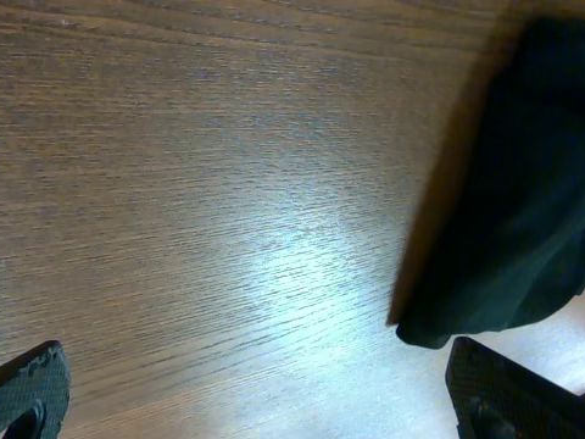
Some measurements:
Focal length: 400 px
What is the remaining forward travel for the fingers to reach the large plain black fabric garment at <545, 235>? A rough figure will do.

approximately 0.14 metres

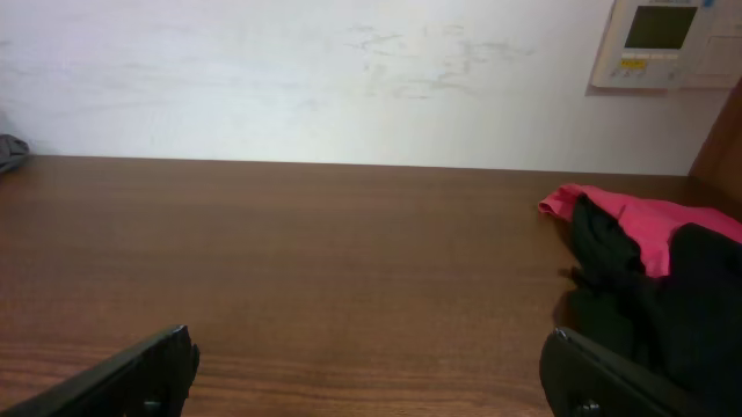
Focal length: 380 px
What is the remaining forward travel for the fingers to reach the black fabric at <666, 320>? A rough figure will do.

approximately 0.16 metres

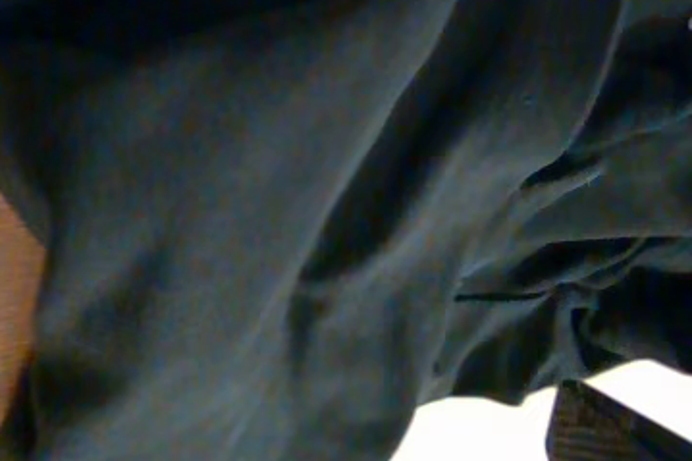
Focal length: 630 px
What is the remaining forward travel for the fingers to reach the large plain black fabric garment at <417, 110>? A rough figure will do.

approximately 0.11 metres

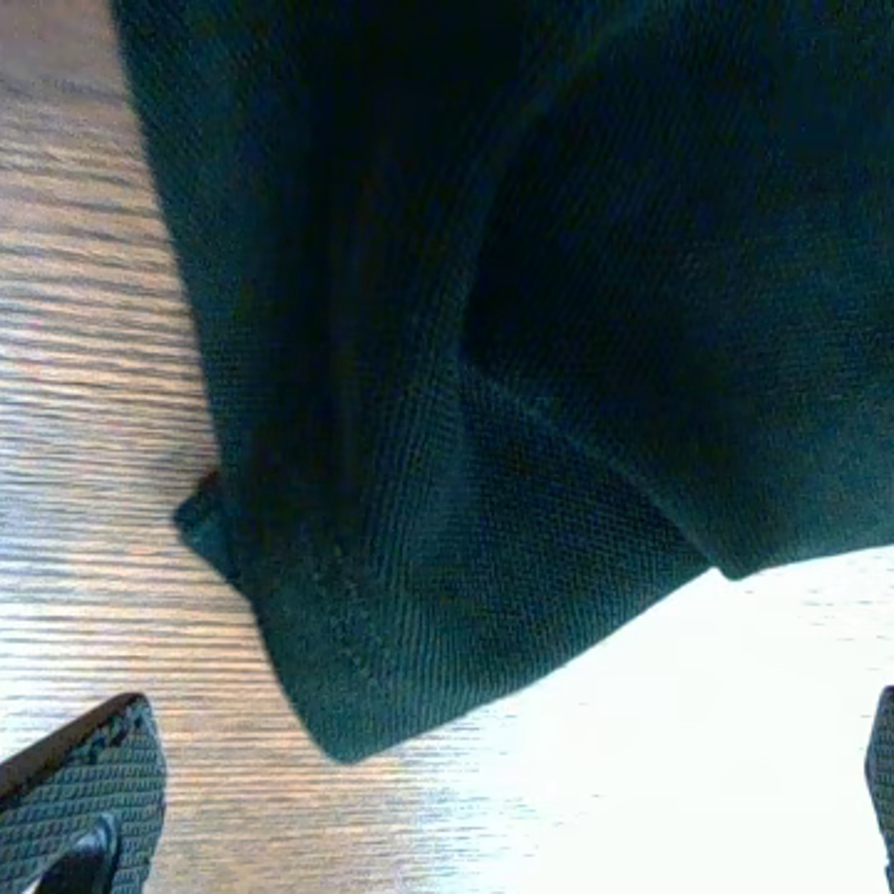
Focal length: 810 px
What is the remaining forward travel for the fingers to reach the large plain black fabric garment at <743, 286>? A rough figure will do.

approximately 0.03 metres

